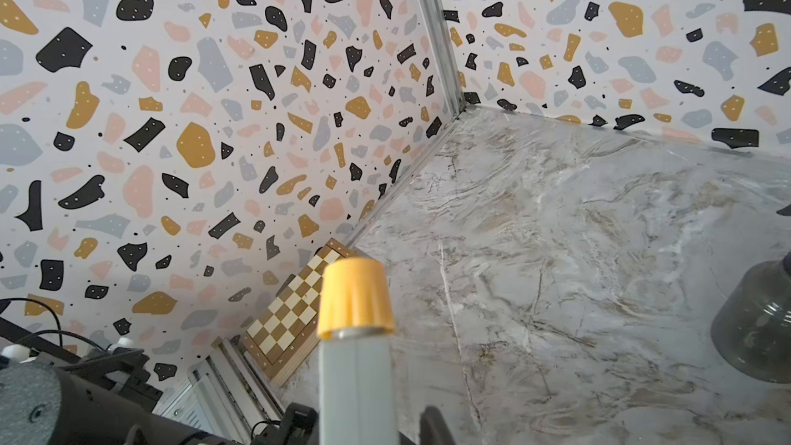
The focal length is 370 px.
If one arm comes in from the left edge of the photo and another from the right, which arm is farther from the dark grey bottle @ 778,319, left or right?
left
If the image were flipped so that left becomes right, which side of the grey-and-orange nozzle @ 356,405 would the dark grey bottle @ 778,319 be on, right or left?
left
